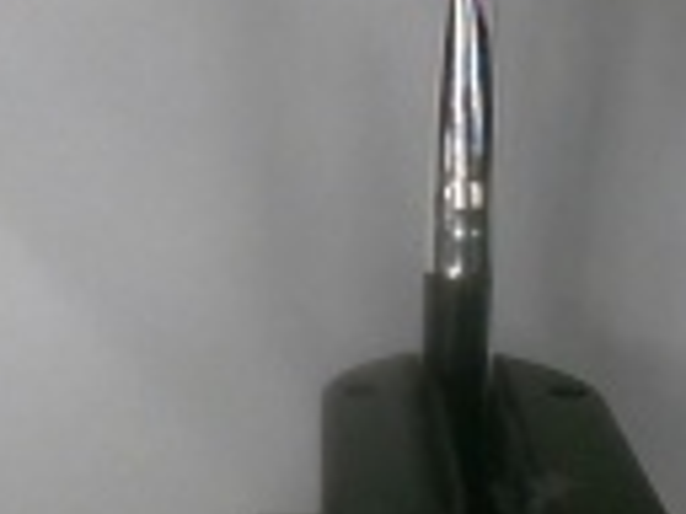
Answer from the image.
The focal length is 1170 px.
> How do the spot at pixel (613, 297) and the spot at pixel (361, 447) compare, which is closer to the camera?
the spot at pixel (361, 447)
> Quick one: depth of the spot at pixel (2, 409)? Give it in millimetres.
around 130 mm
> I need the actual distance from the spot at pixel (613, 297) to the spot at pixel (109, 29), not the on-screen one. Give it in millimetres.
around 62 mm
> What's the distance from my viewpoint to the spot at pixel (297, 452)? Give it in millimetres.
around 129 mm
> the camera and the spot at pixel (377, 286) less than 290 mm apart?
yes
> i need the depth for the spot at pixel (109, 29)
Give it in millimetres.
around 131 mm
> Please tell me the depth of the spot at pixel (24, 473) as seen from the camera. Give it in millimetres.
around 129 mm
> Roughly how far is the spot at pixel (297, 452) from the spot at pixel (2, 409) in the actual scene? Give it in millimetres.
around 34 mm
